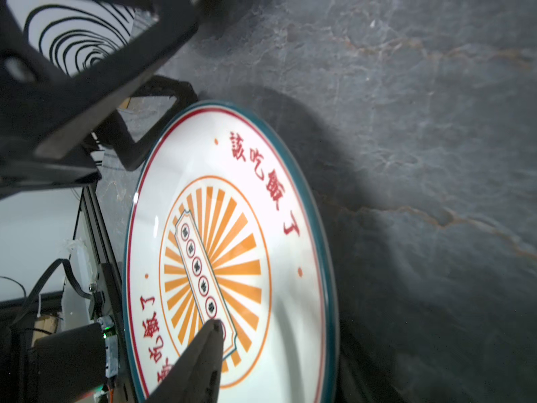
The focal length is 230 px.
For the fingers to line up with the sunburst plate at [229, 261], the hand should shift 2.2 cm left.
The sunburst plate at [229, 261] appears at a camera distance of 12.6 cm.
